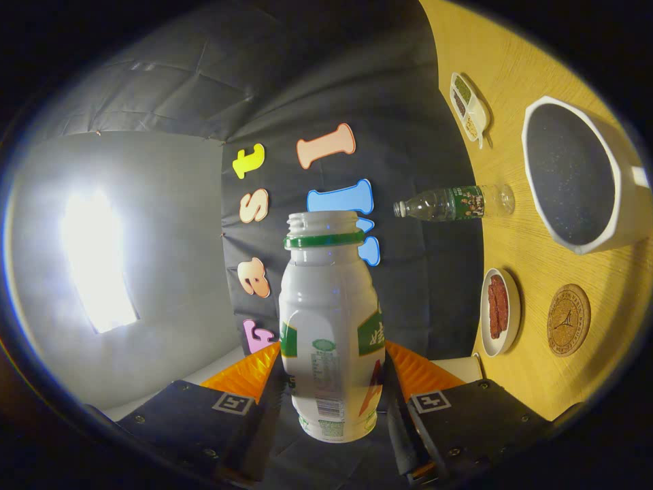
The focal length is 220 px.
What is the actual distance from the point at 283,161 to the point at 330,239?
1.00 m

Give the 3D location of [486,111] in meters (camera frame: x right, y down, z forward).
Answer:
(0.262, -0.264, 0.233)

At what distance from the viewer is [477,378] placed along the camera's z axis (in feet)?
1.01

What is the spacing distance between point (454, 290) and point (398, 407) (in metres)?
0.72

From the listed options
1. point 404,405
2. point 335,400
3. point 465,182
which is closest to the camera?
point 404,405

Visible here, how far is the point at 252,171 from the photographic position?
1074mm

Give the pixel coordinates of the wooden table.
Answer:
(540, 381)

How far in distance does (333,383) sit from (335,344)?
0.03 m

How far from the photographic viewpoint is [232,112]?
95.1cm

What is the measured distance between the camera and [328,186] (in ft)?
2.86

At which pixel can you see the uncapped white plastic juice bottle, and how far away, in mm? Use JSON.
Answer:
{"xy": [330, 320], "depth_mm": 88}

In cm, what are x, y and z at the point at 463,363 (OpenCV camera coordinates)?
(32.3, 32.2, 38.3)

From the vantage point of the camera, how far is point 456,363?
15.61 inches

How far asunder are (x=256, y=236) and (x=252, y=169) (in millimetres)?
407

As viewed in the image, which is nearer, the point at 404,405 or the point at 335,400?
the point at 404,405

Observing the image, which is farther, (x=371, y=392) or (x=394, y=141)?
(x=394, y=141)

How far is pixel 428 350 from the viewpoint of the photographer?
2.249 ft

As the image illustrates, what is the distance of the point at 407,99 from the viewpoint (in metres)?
0.65

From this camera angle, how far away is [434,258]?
681 millimetres
